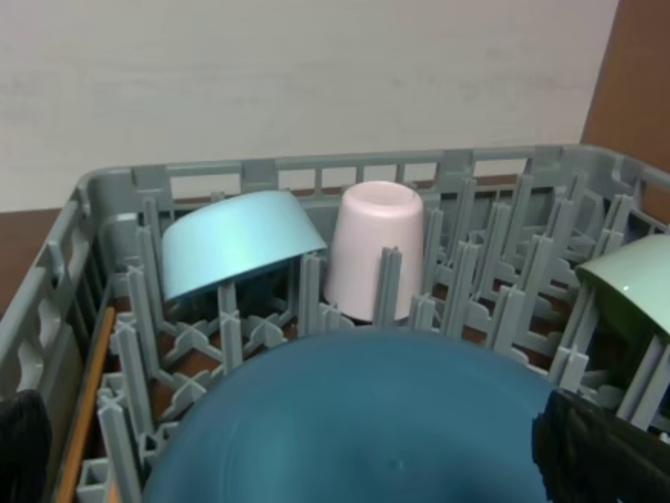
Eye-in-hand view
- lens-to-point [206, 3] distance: 20 inches
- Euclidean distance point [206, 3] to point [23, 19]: 7 inches
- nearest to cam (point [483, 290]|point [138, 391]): point [138, 391]
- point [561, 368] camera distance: 13 inches
